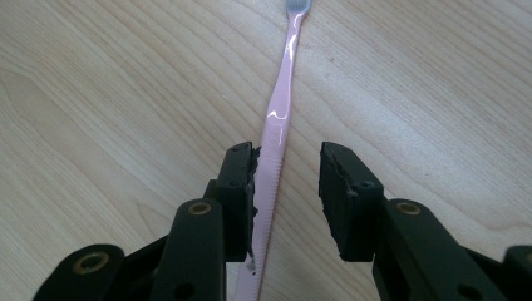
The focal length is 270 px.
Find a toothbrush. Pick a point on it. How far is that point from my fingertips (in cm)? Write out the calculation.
Where the fingertips would meet: at (286, 171), depth ~ 11.2 cm
Toothbrush: at (280, 107), depth ~ 14.2 cm
Forward = object depth - fingertip depth = 14.2 - 11.2 = 3.0 cm
Right of the fingertips ~ -0.1 cm
Down from the fingertips ~ -3.1 cm
Distance = sqrt(forward**2 + right**2 + down**2) = sqrt(3.0**2 + (-0.1)**2 + (-3.1)**2) = 4.3 cm
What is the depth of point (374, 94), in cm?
13.6
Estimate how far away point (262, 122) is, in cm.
14.5
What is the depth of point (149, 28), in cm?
15.4
